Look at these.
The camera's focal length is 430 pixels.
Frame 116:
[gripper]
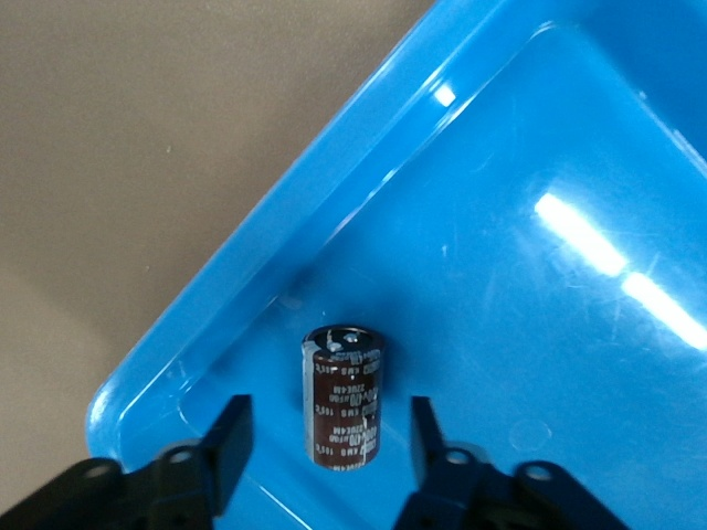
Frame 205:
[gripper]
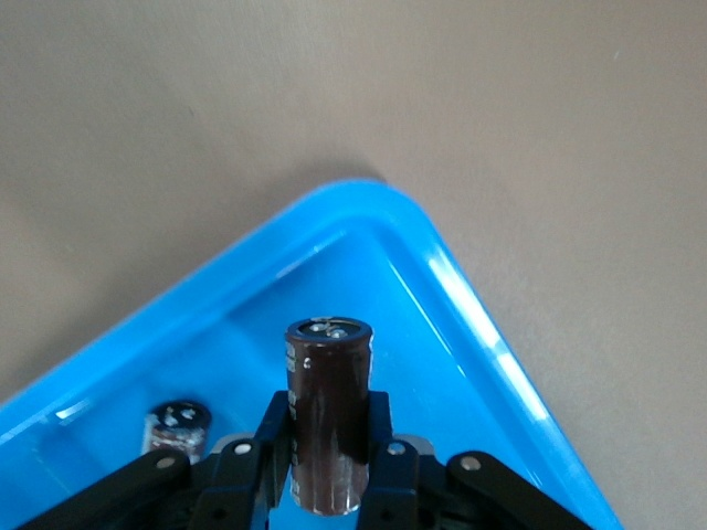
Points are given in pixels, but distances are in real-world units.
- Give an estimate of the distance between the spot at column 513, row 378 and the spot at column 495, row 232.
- Just about 2.7 inches.
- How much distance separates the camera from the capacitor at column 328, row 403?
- Roughly 5.4 inches from the viewpoint.
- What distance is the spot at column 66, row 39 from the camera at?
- 7.4 inches, roughly.
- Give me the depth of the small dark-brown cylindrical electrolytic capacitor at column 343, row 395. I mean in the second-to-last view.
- 5.7 inches or so.
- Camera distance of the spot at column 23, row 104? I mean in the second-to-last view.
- I'd estimate 6.5 inches.
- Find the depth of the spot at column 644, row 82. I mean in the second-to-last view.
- 5.1 inches, roughly.
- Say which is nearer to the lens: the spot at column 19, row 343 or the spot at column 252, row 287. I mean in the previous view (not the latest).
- That's the spot at column 252, row 287.
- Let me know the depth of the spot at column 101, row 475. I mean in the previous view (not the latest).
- It's 4.1 inches away.
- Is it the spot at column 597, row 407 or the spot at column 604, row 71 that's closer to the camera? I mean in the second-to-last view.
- The spot at column 604, row 71 is closest.
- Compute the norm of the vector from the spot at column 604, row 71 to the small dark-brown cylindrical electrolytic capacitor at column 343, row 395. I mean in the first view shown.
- Approximately 5.2 inches.
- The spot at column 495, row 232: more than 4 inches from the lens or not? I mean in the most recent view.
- Yes.
